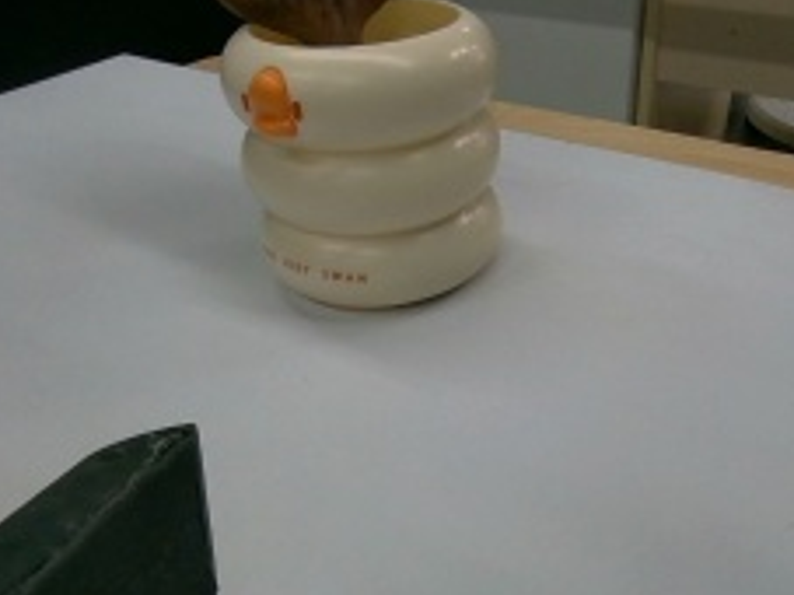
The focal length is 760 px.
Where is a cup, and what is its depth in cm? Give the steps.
Pixel: (365, 152)
Edge pixels: (249, 182), (494, 123)
Span in pixels = √((494 - 249)² + (182 - 123)²) = 252 px
Physical span ≈ 9.5 cm
Distance = focal length · physical span / span in pixels = 760 · 9.5 / 252 = 28.7 cm
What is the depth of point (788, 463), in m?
0.239
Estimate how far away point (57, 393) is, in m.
0.275
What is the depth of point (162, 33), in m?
0.951
